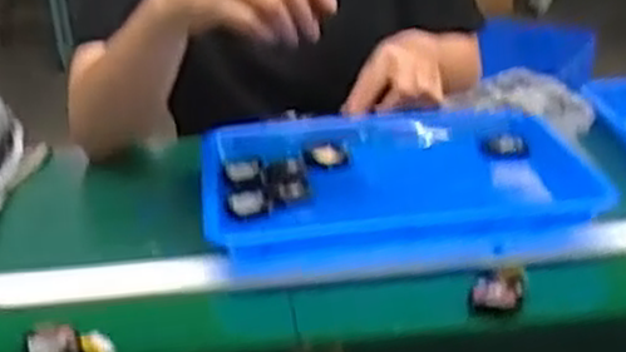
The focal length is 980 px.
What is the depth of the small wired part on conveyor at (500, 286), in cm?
72.9
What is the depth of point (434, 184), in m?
0.842
